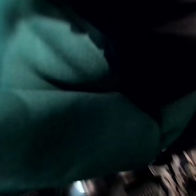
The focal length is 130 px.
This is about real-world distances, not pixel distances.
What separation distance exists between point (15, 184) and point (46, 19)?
67 millimetres

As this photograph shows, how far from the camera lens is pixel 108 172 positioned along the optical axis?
6.4 centimetres

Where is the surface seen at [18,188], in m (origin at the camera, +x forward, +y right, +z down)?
(0.049, -0.032, 0.036)

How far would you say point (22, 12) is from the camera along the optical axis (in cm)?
5.6

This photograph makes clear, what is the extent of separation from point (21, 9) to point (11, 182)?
70 mm

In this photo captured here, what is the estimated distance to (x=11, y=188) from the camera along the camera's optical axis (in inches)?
1.88

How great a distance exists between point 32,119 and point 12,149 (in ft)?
0.040

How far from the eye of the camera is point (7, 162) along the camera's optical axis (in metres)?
0.044

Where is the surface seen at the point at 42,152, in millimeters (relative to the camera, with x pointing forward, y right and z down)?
(51, -22, 22)

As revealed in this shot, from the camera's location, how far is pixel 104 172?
0.064 m

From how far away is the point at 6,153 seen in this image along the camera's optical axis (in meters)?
0.044

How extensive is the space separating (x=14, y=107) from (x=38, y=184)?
34mm

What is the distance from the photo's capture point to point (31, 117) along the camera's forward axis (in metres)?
0.048

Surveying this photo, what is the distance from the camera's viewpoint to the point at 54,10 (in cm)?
5.5

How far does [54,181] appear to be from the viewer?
5.6 centimetres

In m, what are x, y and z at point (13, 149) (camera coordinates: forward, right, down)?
(0.045, -0.030, 0.019)

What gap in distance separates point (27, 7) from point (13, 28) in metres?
0.010
